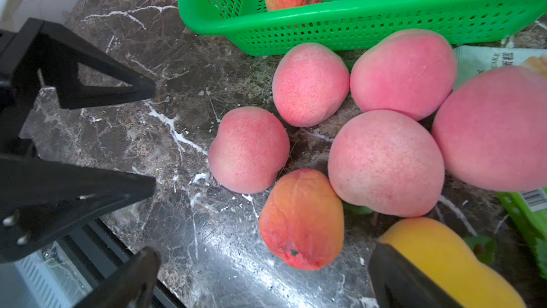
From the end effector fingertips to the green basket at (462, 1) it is 18.9 cm.
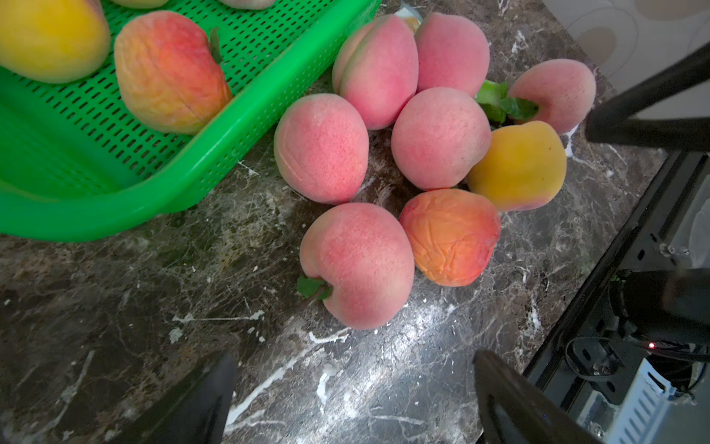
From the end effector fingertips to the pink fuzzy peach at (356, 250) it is 6.3 cm.
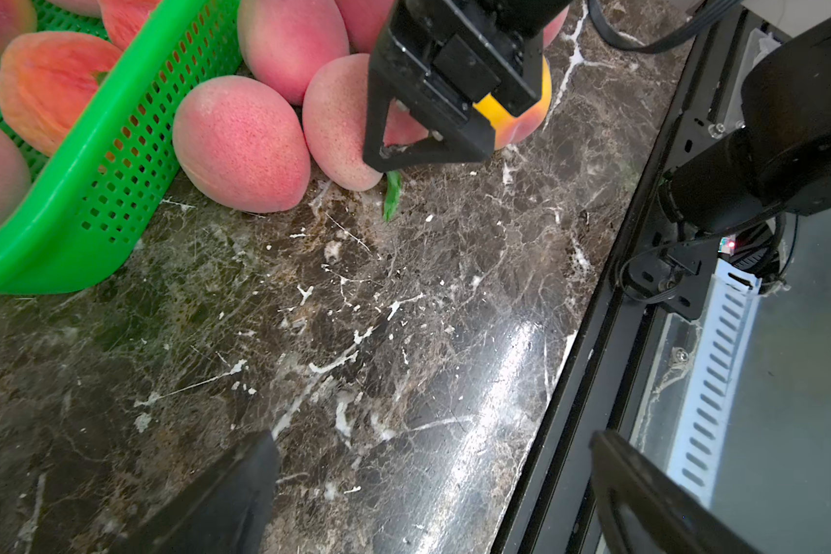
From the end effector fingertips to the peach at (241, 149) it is 17.5 cm.
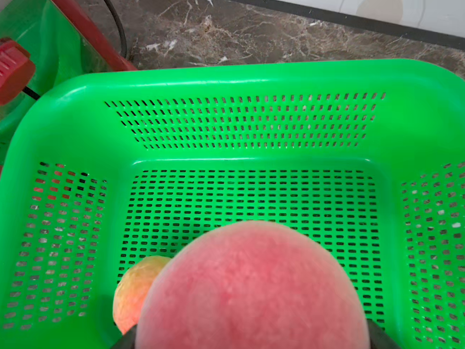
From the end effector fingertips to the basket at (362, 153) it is 21.9 cm.
